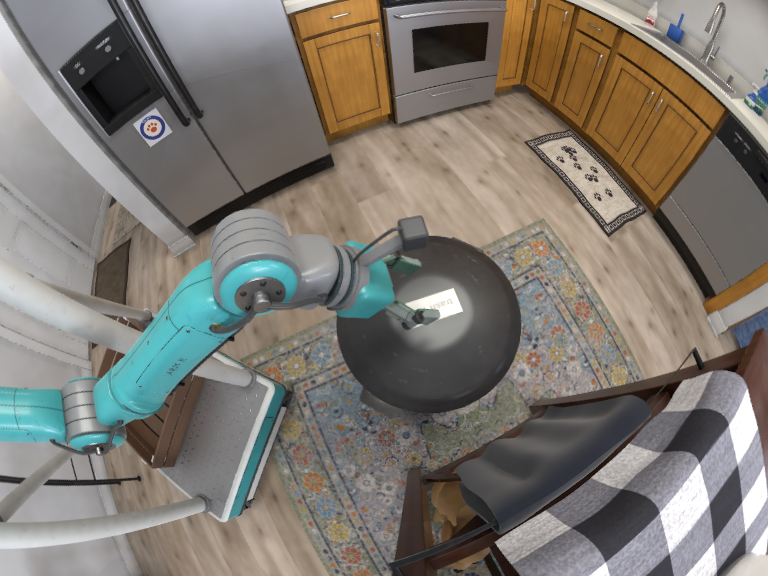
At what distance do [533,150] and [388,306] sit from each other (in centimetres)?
168.1

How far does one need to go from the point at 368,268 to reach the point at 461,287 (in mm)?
261

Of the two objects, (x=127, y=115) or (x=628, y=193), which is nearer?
(x=127, y=115)

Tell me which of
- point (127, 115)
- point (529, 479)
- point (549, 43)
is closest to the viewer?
point (529, 479)

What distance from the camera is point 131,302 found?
1.384 m

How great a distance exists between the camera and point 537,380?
40.14 inches

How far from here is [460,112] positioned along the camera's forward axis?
1.697 metres

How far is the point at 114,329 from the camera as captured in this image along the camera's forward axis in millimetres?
386

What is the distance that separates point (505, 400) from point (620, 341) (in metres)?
0.620

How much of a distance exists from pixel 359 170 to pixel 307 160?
29.0 centimetres

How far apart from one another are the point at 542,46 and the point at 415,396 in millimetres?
2154

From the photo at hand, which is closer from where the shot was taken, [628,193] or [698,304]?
[698,304]

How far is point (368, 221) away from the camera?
1.394m

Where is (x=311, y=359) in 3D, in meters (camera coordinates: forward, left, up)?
(1.151, 0.290, -0.286)

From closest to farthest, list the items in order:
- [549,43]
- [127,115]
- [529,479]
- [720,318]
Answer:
1. [529,479]
2. [127,115]
3. [720,318]
4. [549,43]

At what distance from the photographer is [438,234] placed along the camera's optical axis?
132.7 centimetres

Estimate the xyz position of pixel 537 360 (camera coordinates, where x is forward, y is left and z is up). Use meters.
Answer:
(1.050, -0.606, -0.286)

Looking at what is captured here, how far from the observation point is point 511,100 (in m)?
1.739

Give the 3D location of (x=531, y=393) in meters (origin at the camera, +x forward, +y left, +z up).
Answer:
(1.003, -0.566, -0.405)

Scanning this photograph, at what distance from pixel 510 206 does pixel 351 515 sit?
1.532 meters

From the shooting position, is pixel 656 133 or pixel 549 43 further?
pixel 549 43

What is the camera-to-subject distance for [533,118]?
1.639 m

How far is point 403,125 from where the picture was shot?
5.504ft
